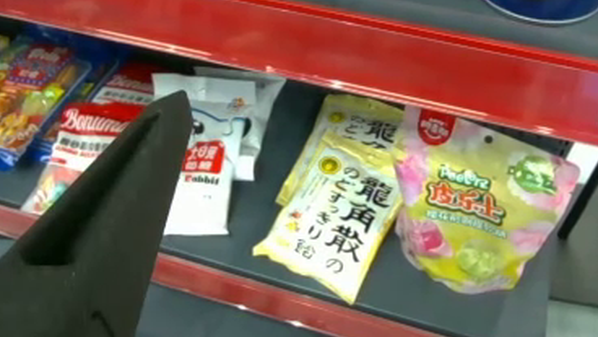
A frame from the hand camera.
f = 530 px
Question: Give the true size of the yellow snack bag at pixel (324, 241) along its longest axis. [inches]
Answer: 7.3 inches.

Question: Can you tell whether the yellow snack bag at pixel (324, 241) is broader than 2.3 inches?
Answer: Yep.

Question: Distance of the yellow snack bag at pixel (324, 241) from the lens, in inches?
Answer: 25.5 inches.

